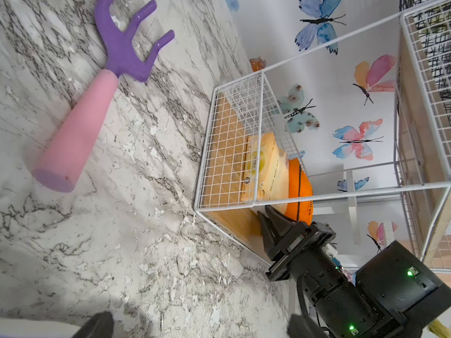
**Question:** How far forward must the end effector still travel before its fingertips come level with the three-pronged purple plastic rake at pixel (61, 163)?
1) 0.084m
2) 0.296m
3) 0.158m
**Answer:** 1

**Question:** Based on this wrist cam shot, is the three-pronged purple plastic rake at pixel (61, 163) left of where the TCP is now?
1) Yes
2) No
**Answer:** 1

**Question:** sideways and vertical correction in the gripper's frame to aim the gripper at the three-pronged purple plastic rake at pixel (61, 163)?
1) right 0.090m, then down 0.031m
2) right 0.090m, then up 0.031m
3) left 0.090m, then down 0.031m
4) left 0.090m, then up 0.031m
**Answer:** 4

